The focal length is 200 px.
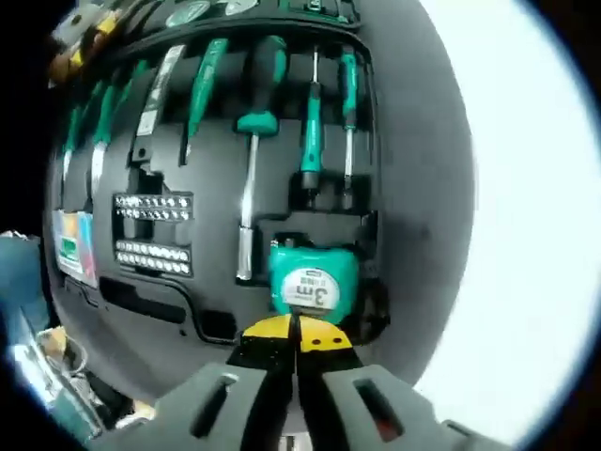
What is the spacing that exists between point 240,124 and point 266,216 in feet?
0.213

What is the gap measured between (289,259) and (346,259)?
3.7 cm

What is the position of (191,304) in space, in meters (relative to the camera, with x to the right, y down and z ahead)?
(-0.083, 0.060, 0.126)

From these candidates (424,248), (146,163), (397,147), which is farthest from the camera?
(424,248)

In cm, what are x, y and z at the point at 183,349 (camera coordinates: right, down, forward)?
(-10.2, 10.9, 12.7)

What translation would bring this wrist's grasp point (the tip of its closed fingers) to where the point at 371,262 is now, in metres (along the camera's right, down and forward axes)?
(0.044, -0.027, 0.016)

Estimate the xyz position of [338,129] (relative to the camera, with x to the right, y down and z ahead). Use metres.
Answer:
(0.028, -0.071, 0.131)

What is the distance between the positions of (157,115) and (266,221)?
0.127 metres

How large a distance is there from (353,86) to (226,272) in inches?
6.61

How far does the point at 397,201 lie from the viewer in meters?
0.149

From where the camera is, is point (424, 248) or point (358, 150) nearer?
point (358, 150)

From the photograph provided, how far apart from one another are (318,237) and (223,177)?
77 millimetres

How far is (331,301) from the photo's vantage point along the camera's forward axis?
0.124 metres

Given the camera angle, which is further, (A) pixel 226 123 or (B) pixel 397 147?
(B) pixel 397 147

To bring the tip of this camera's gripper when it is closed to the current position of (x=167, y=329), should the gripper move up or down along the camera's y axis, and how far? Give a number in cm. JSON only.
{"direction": "down", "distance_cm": 3.2}

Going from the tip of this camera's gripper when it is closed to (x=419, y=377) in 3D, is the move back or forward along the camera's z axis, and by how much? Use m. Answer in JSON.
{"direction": "forward", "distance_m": 0.086}

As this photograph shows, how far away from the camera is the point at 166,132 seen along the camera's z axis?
0.113 metres

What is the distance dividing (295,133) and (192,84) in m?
0.097

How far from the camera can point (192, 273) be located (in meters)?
0.125

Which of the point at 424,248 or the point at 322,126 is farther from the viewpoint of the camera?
the point at 424,248

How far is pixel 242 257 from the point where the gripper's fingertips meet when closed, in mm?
60

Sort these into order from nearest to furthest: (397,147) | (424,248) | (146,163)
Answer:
(146,163) < (397,147) < (424,248)

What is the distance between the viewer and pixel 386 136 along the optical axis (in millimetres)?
141

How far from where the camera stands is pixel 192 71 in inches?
4.28

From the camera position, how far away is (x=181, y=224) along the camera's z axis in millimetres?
122

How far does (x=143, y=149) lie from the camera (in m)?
0.111

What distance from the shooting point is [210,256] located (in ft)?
0.414
